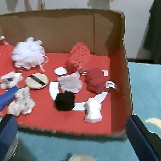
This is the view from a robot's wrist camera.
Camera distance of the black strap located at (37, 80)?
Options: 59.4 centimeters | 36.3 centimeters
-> 36.3 centimeters
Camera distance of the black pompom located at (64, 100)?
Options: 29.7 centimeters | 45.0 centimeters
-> 29.7 centimeters
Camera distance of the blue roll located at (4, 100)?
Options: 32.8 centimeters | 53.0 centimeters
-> 32.8 centimeters
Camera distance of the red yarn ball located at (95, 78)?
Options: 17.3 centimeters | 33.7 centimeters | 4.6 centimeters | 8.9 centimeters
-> 33.7 centimeters
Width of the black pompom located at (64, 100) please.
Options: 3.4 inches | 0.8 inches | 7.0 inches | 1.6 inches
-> 1.6 inches
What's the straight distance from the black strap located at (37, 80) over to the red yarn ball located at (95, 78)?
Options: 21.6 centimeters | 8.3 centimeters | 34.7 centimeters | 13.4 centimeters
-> 13.4 centimeters
